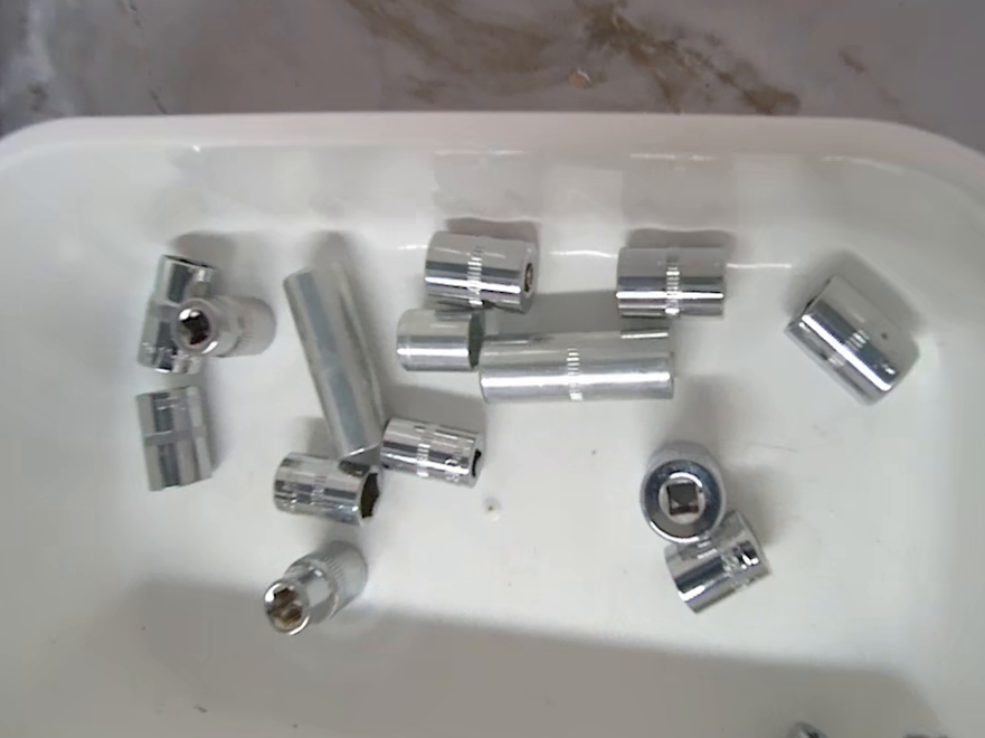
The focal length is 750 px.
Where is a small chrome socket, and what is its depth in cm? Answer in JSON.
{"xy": [324, 578], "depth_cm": 19.3}
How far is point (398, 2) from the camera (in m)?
0.208
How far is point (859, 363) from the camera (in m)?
0.169
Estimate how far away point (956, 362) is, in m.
0.169
